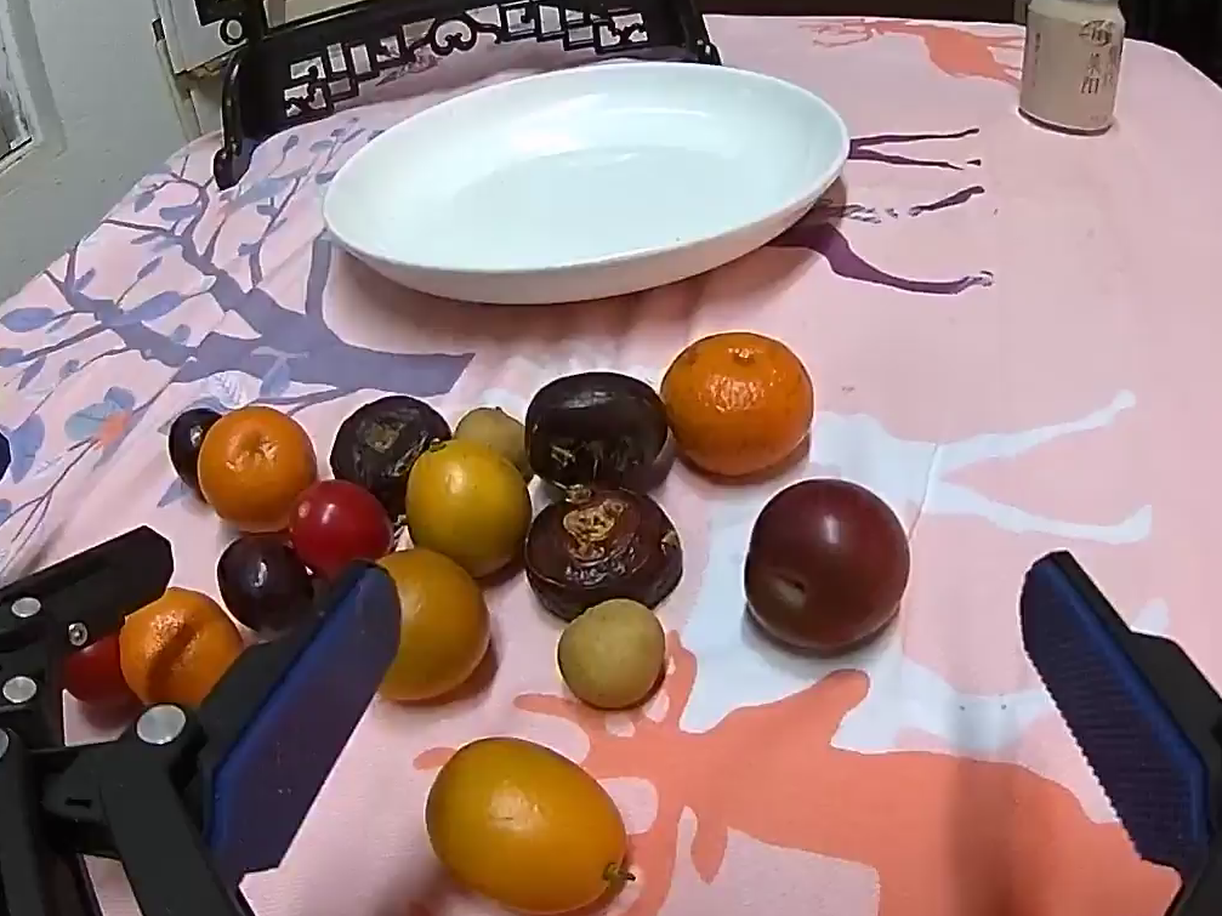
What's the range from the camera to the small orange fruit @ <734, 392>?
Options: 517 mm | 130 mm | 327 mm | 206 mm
206 mm
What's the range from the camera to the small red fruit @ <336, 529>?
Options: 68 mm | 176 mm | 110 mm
176 mm
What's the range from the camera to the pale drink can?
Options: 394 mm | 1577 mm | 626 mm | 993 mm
394 mm
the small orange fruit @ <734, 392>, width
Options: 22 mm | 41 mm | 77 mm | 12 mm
41 mm
